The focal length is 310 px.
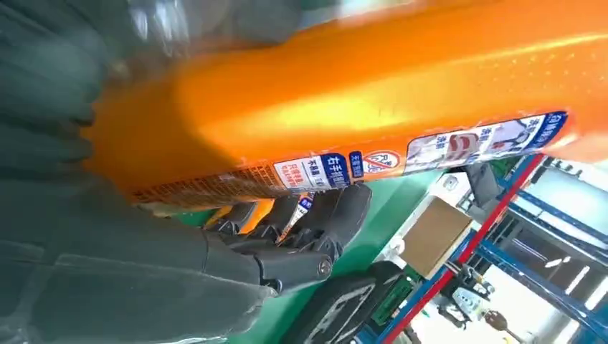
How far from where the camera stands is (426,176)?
713 mm

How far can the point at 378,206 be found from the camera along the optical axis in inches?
23.78

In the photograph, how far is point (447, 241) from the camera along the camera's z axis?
2.978ft

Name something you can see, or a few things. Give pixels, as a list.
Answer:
- labelled bottle (373, 92)
